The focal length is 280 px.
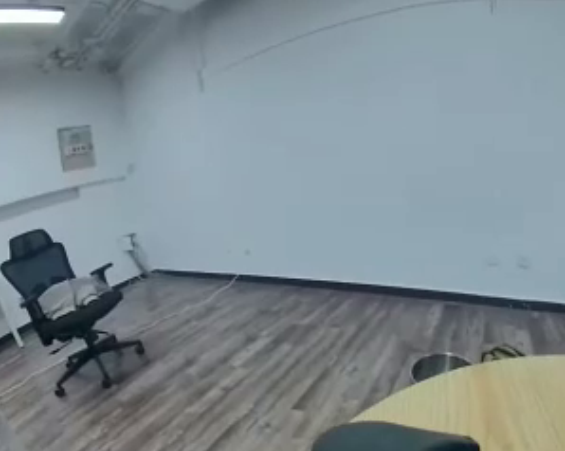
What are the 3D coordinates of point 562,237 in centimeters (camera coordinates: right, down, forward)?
(191.6, -5.6, 143.2)

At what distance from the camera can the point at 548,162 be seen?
146.2 centimetres

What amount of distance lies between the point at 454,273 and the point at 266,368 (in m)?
1.590

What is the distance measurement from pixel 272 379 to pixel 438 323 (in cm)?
120.4

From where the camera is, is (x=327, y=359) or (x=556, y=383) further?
(x=327, y=359)

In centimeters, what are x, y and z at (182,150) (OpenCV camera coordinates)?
(-118.9, -90.9, 363.4)

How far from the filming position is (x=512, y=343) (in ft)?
4.086

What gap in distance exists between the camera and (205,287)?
11.342 ft

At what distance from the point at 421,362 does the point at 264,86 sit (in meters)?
2.701

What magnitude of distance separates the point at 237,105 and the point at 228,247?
1.513 metres

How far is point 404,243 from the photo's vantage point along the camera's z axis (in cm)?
219.3

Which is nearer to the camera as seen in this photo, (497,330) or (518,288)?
(497,330)

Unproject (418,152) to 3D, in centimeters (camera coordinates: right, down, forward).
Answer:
(96.8, -59.2, 203.6)

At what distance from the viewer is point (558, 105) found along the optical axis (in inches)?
54.32

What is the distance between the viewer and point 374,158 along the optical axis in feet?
7.394

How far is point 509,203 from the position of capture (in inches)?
65.39

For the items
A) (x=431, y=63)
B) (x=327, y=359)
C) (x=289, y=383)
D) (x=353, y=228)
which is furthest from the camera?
(x=353, y=228)

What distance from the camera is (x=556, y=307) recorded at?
1.448 m

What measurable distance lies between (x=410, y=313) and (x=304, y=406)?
1.167 meters

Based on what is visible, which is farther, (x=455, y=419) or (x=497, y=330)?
(x=497, y=330)

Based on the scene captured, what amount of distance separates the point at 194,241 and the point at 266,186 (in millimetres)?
1409

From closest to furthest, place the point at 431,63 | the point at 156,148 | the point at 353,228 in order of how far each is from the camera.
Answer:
the point at 431,63 < the point at 353,228 < the point at 156,148

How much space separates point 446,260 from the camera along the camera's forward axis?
1.990m
